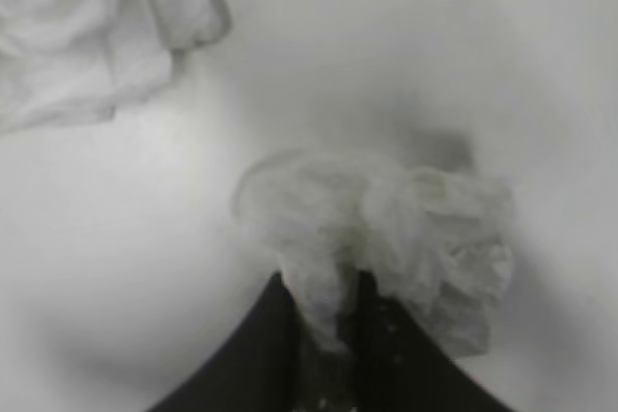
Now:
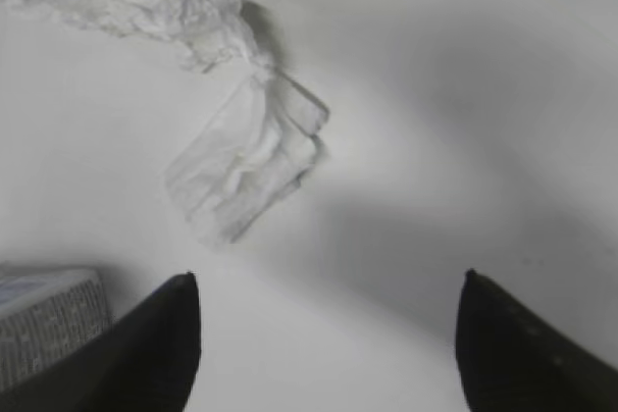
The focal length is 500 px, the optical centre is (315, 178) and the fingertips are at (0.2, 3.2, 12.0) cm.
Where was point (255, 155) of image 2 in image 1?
[38, 28]
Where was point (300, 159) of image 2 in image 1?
[131, 80]
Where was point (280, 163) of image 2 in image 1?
[90, 68]
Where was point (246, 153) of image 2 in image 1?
[18, 13]
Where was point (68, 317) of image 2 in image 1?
out of view
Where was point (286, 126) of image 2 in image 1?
[134, 7]
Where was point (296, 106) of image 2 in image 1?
out of view
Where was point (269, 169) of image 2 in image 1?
[63, 67]
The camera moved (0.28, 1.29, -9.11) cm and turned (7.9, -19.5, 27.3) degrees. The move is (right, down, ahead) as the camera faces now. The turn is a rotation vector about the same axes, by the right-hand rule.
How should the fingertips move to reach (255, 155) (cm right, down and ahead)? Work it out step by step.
In image 1: (38, 28)
Lens distortion: small
With the camera's turn undone = (38, 28) rotated by (-7.9, 19.5, -27.3) degrees = (212, 199)
Shift in y = 199 - 155 = 44 px
Pixels from centre = 199 - 178 = 21 px
Depth = (focal length * move down - pixels from centre * move ahead) / shift = (500 * 1.29 - 21 * (-9.11)) / 44 = (645 - (-191.31)) / 44 = 836.31 / 44 = 19.0 cm
Right of the camera = (x - centre x) * depth / focal length = (255 - 315) * 19.0 / 500 = -2.3 cm
Down from the camera = (y - centre y) * depth / focal length = (155 - 178) * 19.0 / 500 = -0.9 cm
From the fingertips = (right, down, depth) - fingertips = (-2.3, -0.9, 19.0) - (0.2, 3.2, 12.0) = (-2.5, -4.1, 7.0) cm
Between the fingers? no
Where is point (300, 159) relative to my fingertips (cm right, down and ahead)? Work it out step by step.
In image 1: (131, 80)
Lens distortion: small
With the camera's turn undone = (131, 80) rotated by (-7.9, 19.5, -27.3) degrees = (297, 202)
Shift in y = 202 - 159 = 43 px
Pixels from centre = 202 - 178 = 24 px
Depth = (focal length * move down - pixels from centre * move ahead) / shift = (500 * 1.29 - 24 * (-9.11)) / 43 = (645 - (-218.64)) / 43 = 863.64 / 43 = 20.1 cm
Right of the camera = (x - centre x) * depth / focal length = (300 - 315) * 20.1 / 500 = -0.6 cm
Down from the camera = (y - centre y) * depth / focal length = (159 - 178) * 20.1 / 500 = -0.8 cm
From the fingertips = (right, down, depth) - fingertips = (-0.6, -0.8, 20.1) - (0.2, 3.2, 12.0) = (-0.8, -4.0, 8.1) cm
Between the fingers? no
